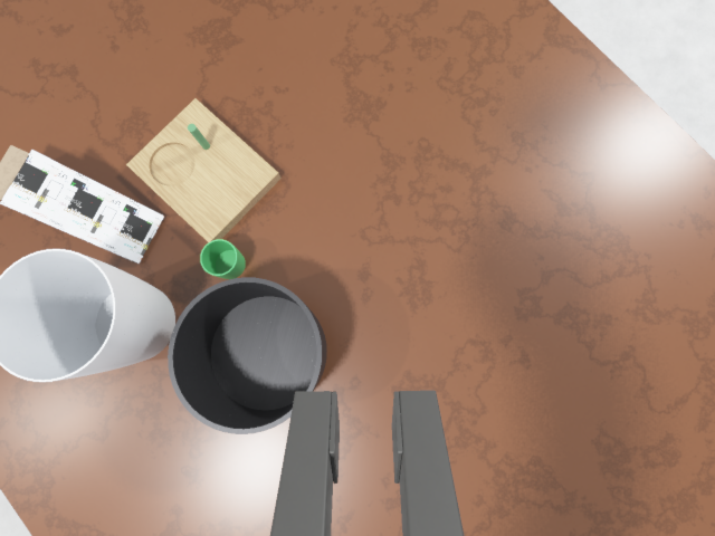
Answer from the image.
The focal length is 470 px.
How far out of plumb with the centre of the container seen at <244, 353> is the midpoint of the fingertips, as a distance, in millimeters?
99
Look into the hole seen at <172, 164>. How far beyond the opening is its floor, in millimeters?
5
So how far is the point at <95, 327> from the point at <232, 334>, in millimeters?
141
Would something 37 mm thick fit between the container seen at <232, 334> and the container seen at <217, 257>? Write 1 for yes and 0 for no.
0
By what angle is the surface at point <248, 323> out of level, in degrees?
0
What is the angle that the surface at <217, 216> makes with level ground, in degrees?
0
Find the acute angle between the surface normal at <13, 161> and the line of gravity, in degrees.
0
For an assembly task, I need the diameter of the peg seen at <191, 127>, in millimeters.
8
